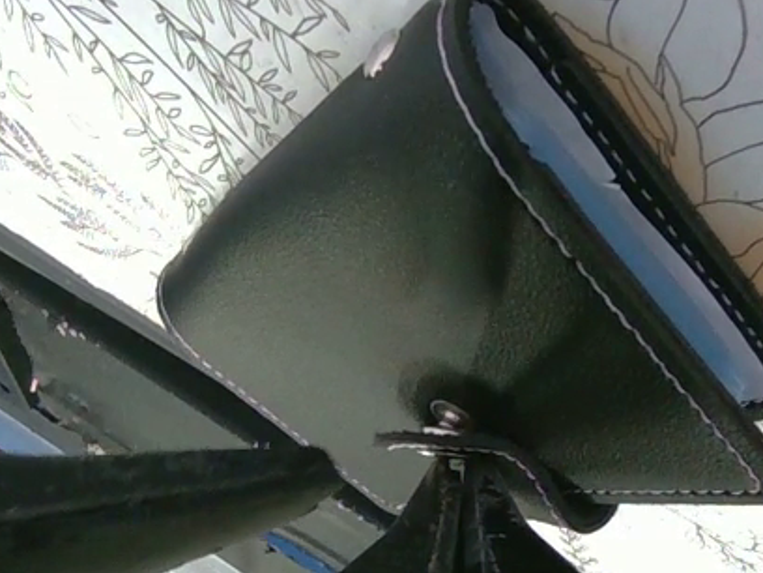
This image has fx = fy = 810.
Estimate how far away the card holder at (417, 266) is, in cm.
12.0
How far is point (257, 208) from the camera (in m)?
0.13
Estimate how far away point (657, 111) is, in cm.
9.7
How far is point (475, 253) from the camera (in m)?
0.11
